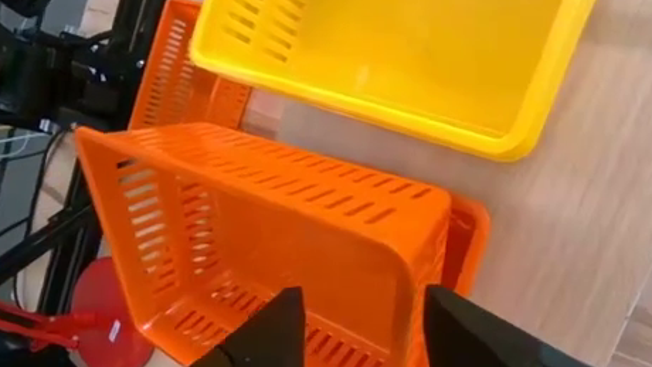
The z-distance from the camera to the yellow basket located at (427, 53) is 22.0 centimetres.
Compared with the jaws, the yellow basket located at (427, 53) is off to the right.
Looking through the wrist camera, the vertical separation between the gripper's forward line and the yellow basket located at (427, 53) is 5.6 centimetres up.
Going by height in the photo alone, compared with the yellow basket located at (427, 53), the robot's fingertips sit lower.
